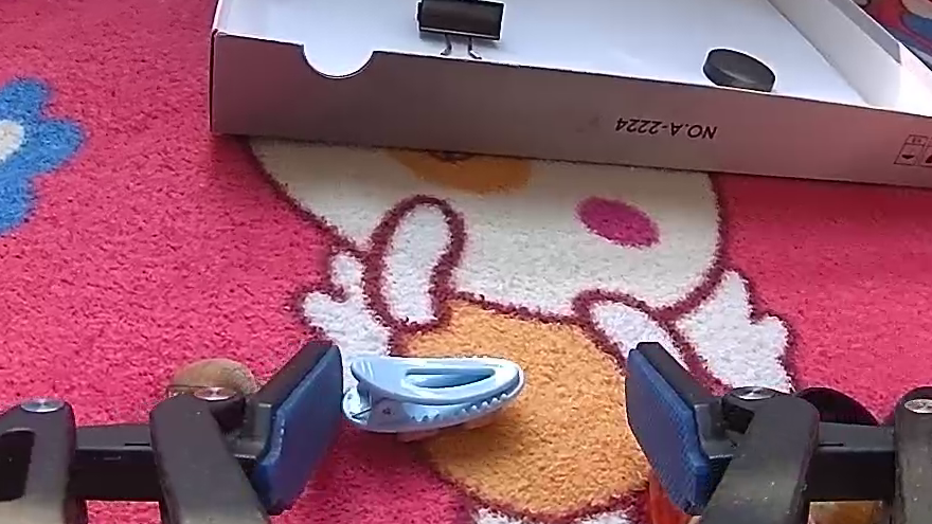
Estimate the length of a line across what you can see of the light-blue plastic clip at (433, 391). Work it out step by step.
Actual span: about 1.6 cm
Opposite edges: (432, 432), (434, 356)
Apparent span = sqrt((434 - 432)^2 + (432 - 356)^2) = 76 px
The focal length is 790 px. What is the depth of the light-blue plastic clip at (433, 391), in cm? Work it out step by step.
Depth = focal length * actual span / apparent span = 790 * 1.6 / 76 = 16.6 cm
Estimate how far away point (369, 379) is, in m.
0.157
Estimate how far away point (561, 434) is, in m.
0.171
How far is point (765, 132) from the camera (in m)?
0.268
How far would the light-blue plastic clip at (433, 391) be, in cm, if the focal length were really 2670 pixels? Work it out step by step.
Depth = focal length * actual span / apparent span = 2670 * 1.6 / 76 = 56.2 cm
